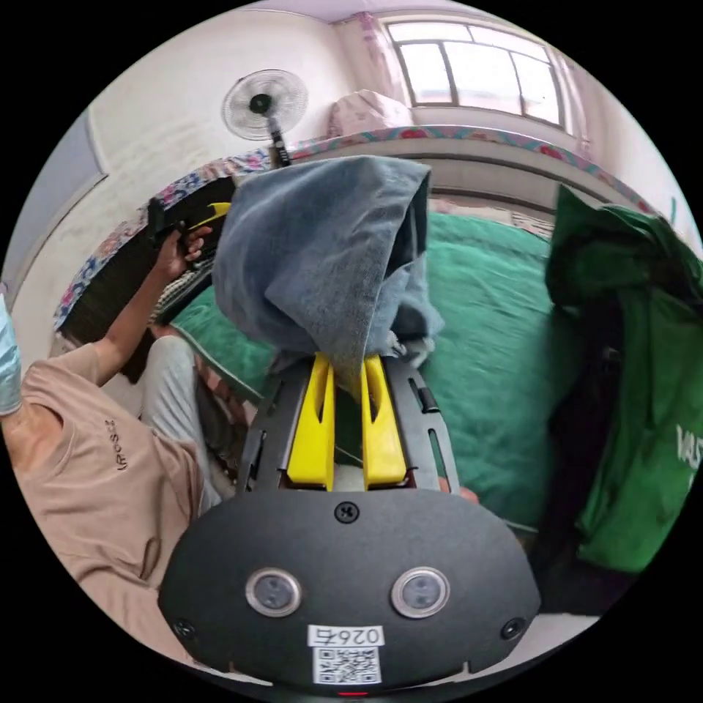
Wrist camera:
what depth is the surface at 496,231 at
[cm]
Approx. 50.1 centimetres.

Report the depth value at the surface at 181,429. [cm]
Approx. 40.6 centimetres.

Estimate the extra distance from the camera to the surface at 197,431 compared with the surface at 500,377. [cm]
Approx. 16.8 centimetres.

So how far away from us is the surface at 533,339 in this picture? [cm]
Approx. 31.2 centimetres.

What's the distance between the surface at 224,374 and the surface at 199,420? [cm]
Approx. 22.5 centimetres.

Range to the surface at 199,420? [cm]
Approx. 50.4 centimetres.

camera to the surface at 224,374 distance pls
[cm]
Approx. 44.1 centimetres.

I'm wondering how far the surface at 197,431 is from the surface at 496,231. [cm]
Approx. 109.6 centimetres.

